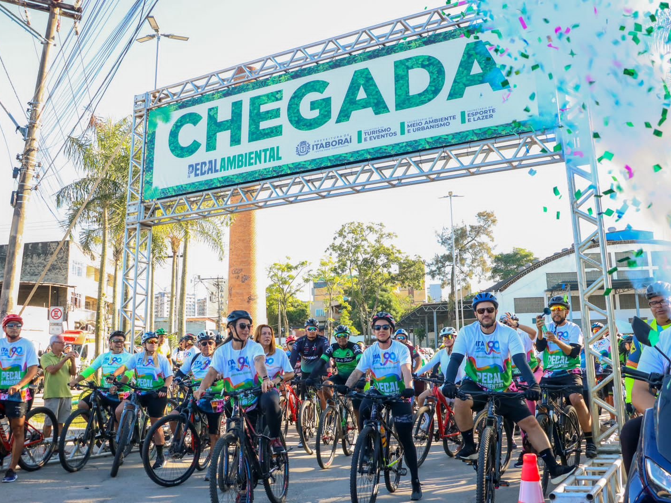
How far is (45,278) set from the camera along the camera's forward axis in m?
41.8

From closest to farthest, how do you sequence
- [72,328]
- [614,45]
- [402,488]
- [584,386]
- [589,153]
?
1. [614,45]
2. [589,153]
3. [402,488]
4. [584,386]
5. [72,328]

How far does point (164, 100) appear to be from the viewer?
45.6 ft

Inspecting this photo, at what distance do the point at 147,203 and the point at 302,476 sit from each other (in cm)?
822

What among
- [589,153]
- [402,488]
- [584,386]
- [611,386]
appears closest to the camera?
[589,153]

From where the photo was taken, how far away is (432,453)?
9.55 m

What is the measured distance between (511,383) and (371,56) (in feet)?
24.6

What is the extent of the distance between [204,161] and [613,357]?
29.8ft

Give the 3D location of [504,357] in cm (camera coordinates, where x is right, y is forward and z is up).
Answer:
(165, 581, -103)

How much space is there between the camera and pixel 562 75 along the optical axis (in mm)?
4475

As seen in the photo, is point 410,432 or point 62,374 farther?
point 62,374

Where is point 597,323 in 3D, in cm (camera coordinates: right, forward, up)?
(461, 1051, -127)

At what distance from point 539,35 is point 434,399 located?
19.8ft

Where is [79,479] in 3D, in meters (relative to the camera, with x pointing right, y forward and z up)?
(-3.27, 7.52, -2.91)

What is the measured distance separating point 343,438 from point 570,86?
6201 millimetres

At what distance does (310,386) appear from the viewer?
943cm

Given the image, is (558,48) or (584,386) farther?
(584,386)

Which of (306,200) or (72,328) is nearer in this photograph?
(306,200)

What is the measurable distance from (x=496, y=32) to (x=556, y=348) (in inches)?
199

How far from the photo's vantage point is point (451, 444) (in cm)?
913

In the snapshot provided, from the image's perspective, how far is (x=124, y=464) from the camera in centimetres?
859

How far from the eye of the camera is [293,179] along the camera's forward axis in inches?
471

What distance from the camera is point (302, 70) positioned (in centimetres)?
1218
